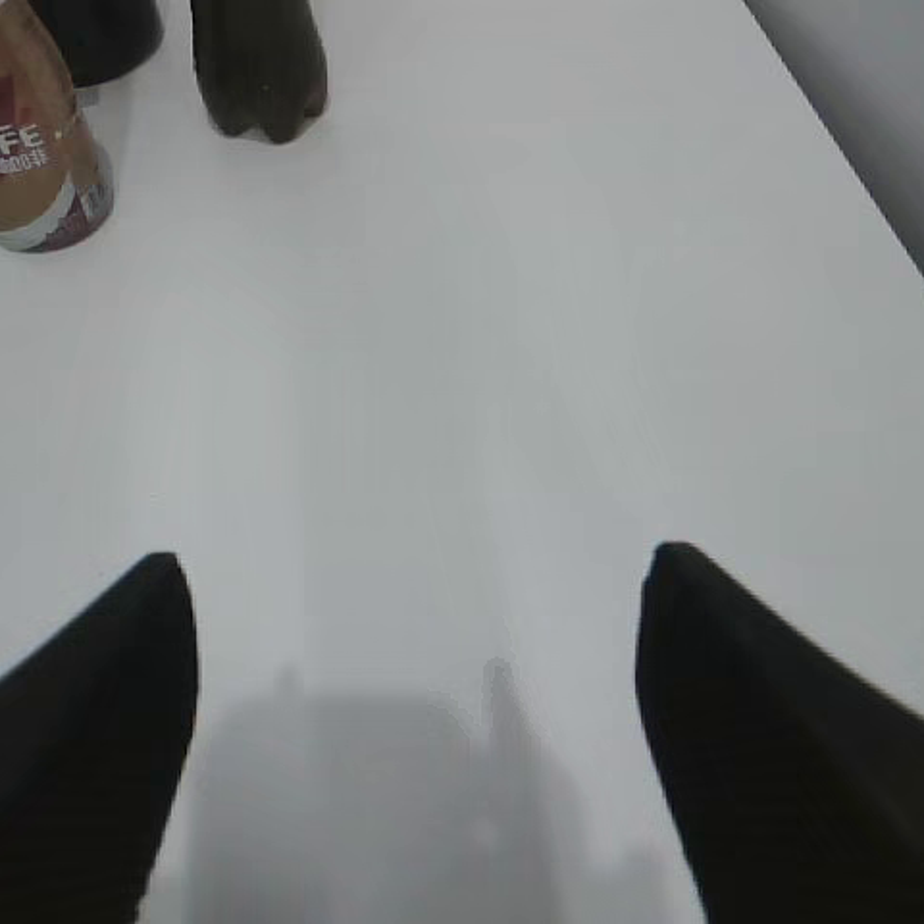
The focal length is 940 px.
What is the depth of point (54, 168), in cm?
35.3
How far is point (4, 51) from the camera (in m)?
0.316
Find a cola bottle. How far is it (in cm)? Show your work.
Location: (258, 52)
Edge pixels: (197, 72), (326, 72)
Size in the image = 326 - 197 = 129 px
Real size ≈ 5.3 cm
Distance from the camera = focal length * real size / size in the image = 940 * 5.3 / 129 = 38.6 cm
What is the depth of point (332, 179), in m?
0.404
